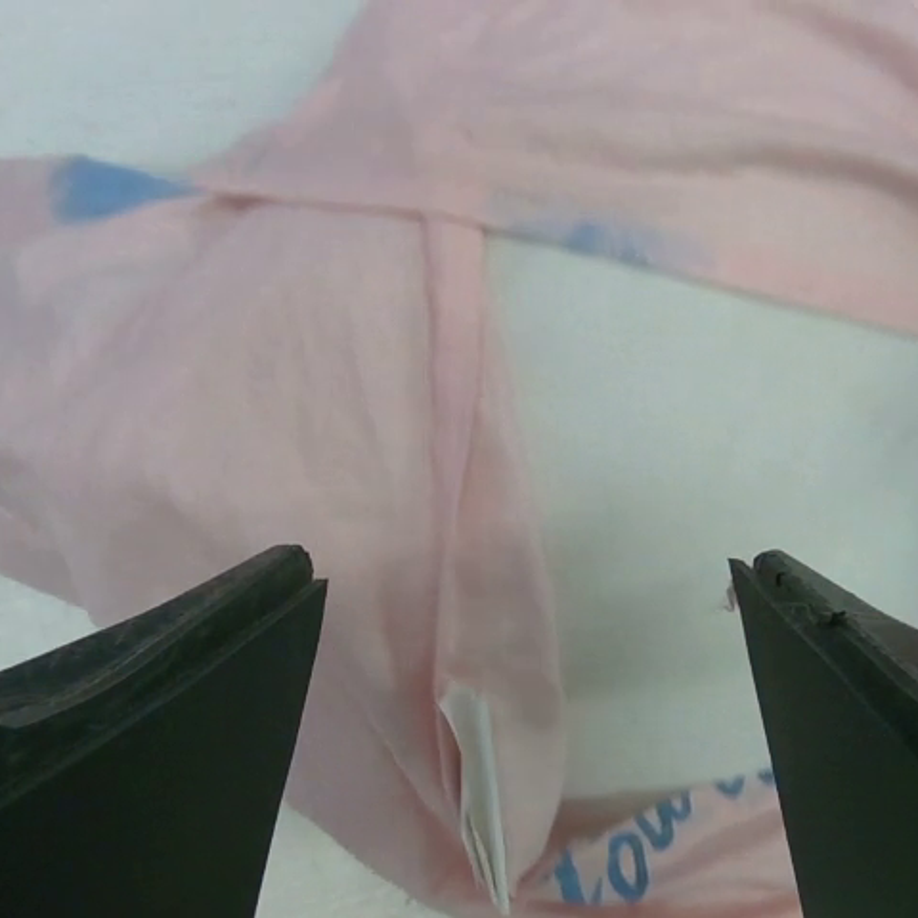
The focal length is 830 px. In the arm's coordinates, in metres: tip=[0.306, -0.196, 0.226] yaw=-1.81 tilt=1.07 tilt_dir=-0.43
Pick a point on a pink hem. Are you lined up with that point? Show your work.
Pink hem: at (496, 574)
Going straight down, the gripper lands at: (461, 571)
Gap right in the image ~ 0.008 m
Gap up in the image ~ 0.000 m
Image right, in the arm's axes = (cos(yaw), sin(yaw)) = (cos(-1.81), sin(-1.81)) = (-0.237, -0.972)
Image up, in the arm's axes = (-sin(yaw), cos(yaw)) = (0.972, -0.237)
Move = gap right * image right + gap up * image up = 0.008 * (-0.237, -0.972) + 0.000 * (0.972, -0.237) = (-0.002, -0.008) m
Target = tip + move = (0.306, -0.196) + (-0.002, -0.008) = (0.304, -0.204) m
Length of the move = sqrt((-0.002)**2 + (-0.008)**2) = 0.008 m
Lined up (within 0.02 m)? 0.008 < 0.02, so yes
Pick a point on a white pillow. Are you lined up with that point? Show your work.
White pillow: at (765, 459)
Going straight down, the gripper lands at: (461, 571)
Gap right in the image ~ 0.077 m
Gap up in the image ~ 0.030 m
Image right, in the arm's axes = (cos(yaw), sin(yaw)) = (cos(-1.81), sin(-1.81)) = (-0.237, -0.972)
Image up, in the arm's axes = (-sin(yaw), cos(yaw)) = (0.972, -0.237)
Move = gap right * image right + gap up * image up = 0.077 * (-0.237, -0.972) + 0.030 * (0.972, -0.237) = (0.011, -0.082) m
Target = tip + move = (0.306, -0.196) + (0.011, -0.082) = (0.317, -0.278) m
Length of the move = sqrt(0.011**2 + (-0.082)**2) = 0.083 m
Lined up (within 0.02 m)? 0.083 >= 0.02, so no
